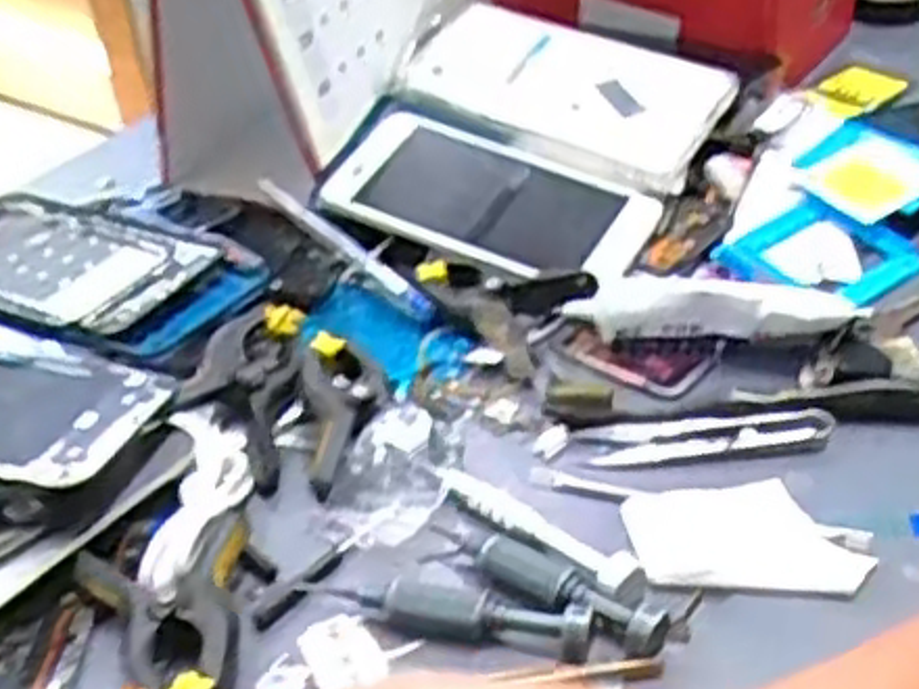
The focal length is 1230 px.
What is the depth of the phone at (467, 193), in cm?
61.7
